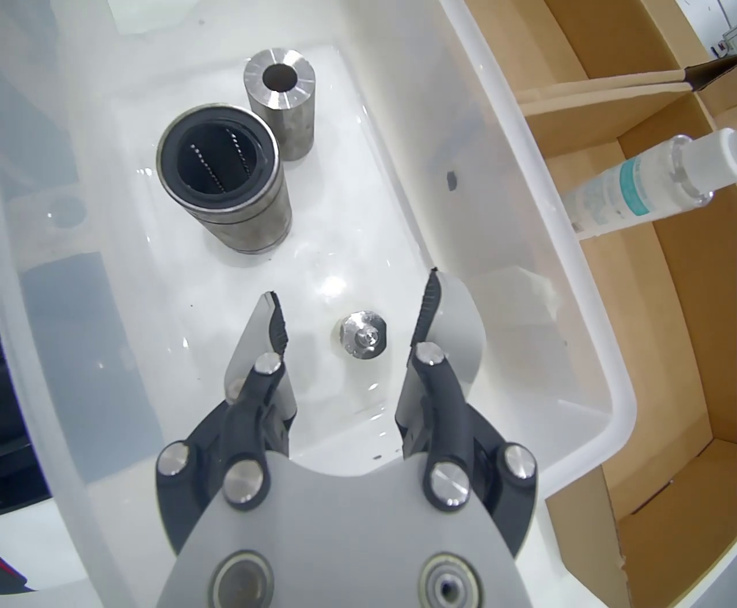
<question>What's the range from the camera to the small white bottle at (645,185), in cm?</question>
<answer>Approximately 12.9 cm.</answer>
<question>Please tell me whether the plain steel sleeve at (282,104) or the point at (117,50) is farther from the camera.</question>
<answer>I'd go with the point at (117,50).</answer>
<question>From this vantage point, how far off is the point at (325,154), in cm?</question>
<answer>19.5 cm or so.</answer>
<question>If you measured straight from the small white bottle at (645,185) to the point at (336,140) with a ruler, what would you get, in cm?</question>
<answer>18.7 cm</answer>
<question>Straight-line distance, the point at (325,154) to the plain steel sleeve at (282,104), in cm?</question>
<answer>I get 5.4 cm.</answer>
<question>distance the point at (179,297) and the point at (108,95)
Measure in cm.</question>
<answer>~15.0 cm</answer>
